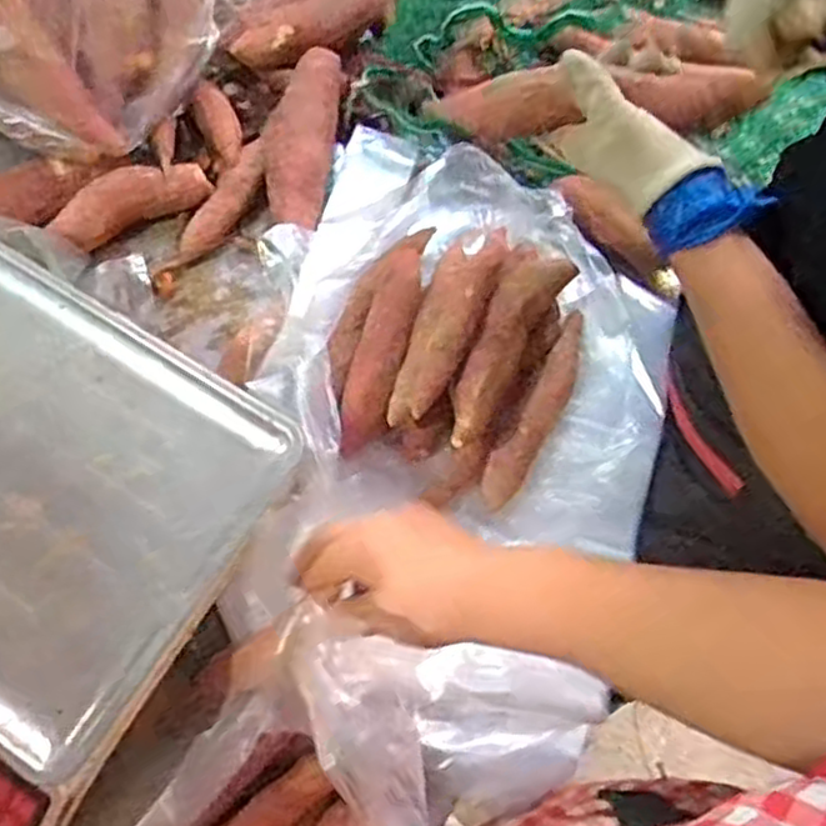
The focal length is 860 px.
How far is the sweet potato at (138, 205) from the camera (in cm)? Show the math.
Edges: (51, 232), (200, 168)
True size ≈ 13.3 cm
Size in the image = sqrt((200 - 51)^2 + (232 - 168)^2) = 162 px
Distance from the camera = focal length * true size / size in the image = 860 * 13.3 / 162 = 70.6 cm
